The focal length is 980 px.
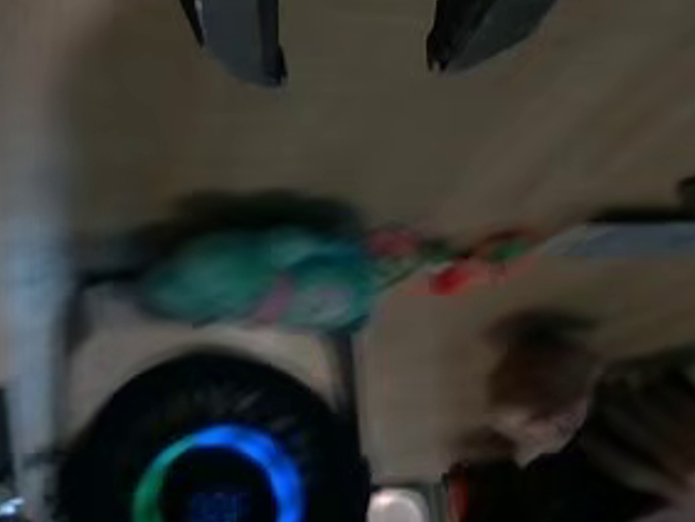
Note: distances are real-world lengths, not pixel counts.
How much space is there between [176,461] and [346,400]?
0.079 meters

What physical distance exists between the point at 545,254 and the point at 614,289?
94mm

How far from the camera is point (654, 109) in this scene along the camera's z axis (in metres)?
0.336

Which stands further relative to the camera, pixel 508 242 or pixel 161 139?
pixel 508 242

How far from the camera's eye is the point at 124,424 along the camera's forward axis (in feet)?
1.237

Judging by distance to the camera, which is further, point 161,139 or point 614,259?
point 614,259

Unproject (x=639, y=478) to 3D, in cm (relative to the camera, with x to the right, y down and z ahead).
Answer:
(20.4, 15.1, 72.1)

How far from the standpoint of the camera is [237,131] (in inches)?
12.43

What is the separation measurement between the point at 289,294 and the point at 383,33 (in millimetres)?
132

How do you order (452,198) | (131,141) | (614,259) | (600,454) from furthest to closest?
1. (600,454)
2. (614,259)
3. (452,198)
4. (131,141)

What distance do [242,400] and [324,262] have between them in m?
0.068

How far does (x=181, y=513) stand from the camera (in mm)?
389

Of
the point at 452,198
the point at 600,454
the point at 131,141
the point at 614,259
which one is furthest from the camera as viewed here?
the point at 600,454

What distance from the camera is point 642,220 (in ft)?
1.456

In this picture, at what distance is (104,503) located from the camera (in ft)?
1.225

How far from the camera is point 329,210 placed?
0.388m

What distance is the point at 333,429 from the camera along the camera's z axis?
0.401 m

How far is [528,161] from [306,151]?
8.6 centimetres

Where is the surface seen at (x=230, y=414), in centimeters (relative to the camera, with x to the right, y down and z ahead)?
(-4.6, 6.0, 39.3)

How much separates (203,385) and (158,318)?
0.109ft

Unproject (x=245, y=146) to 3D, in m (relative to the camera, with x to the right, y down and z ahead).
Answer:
(-0.034, -0.038, 0.327)

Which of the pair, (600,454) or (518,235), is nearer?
(518,235)

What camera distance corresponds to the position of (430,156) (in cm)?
35.2
